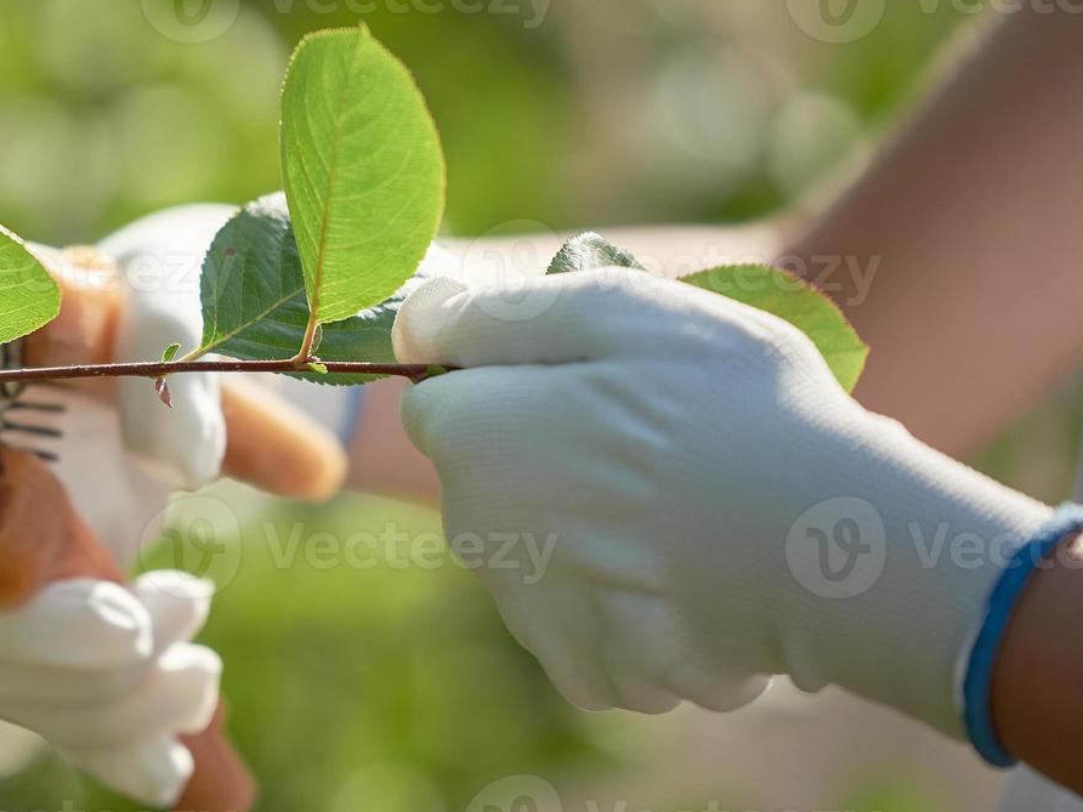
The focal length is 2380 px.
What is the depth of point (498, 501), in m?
0.567
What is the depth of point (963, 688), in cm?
54.7
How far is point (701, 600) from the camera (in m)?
0.562
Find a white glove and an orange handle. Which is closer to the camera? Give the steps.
White glove: pixel (696, 499), depth: about 56.0 cm
Orange handle: pixel (68, 549), depth: about 67.5 cm
Compare the depths: 56.0 < 67.5
Answer: white glove
